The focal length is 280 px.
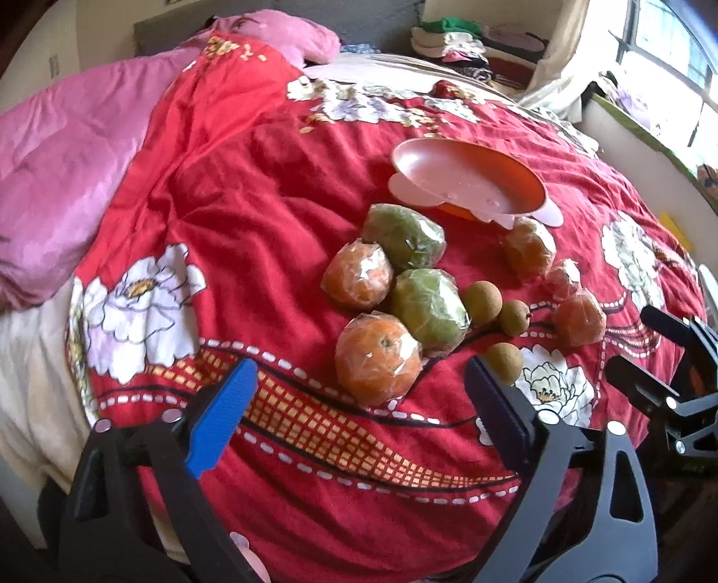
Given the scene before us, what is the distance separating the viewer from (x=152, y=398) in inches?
4.34

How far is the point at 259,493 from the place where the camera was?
0.10m

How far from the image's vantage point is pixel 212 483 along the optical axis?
9.5 cm

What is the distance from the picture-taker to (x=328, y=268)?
15.3cm

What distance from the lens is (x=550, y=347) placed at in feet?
0.51

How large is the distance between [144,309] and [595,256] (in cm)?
37.3

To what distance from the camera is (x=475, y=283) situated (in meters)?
0.16

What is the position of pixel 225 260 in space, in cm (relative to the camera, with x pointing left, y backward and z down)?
(8.5, -16.2, -1.7)

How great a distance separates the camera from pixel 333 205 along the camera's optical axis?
213mm

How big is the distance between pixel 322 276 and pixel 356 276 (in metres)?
0.03

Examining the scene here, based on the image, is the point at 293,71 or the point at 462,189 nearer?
the point at 462,189

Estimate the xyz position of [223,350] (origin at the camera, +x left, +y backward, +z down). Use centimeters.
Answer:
(7.1, -12.9, 3.3)

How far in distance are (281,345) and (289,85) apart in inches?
19.57

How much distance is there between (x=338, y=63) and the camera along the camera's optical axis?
0.87 metres

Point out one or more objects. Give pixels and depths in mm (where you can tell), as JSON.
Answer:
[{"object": "pink duvet", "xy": [67, 179]}, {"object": "wrapped orange", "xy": [378, 358], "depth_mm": 113}, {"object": "red flowered quilt", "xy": [251, 189], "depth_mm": 227}, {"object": "empty orange bowl", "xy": [466, 179], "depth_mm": 255}]

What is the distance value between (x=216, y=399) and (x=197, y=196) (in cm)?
21.1

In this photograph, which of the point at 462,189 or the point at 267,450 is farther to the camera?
the point at 462,189

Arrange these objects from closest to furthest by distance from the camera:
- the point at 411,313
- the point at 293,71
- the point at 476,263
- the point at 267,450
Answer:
the point at 267,450 → the point at 411,313 → the point at 476,263 → the point at 293,71
